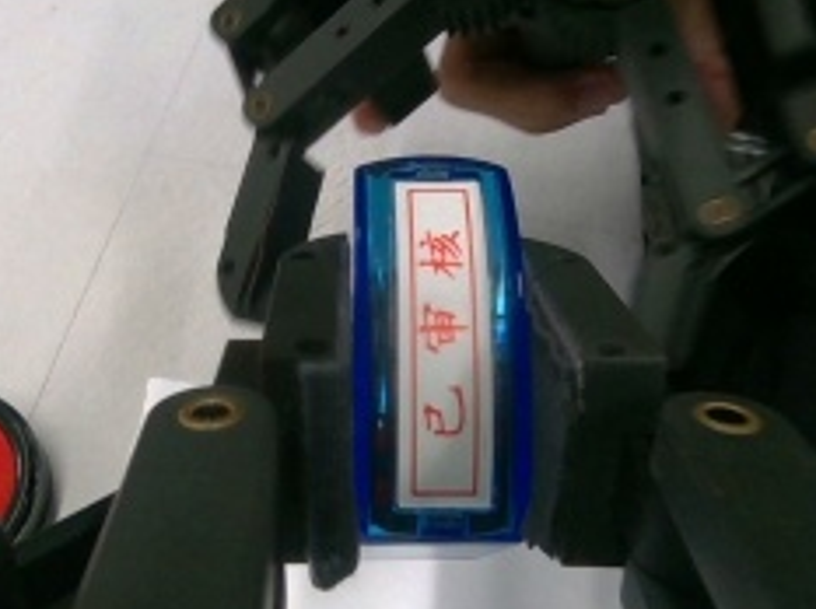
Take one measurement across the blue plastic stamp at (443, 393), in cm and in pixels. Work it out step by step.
Physical span ~ 5.6 cm
Opposite edges: (443, 159), (443, 540)
Span in pixels = 540 - 159 = 381 px
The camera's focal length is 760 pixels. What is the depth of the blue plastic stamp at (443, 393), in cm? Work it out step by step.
Distance = focal length * physical span / span in pixels = 760 * 5.6 / 381 = 11.2 cm
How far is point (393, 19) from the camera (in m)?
0.158
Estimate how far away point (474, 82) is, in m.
0.199
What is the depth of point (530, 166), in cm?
31.5
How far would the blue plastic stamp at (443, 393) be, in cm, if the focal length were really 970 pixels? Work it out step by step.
Distance = focal length * physical span / span in pixels = 970 * 5.6 / 381 = 14.3 cm
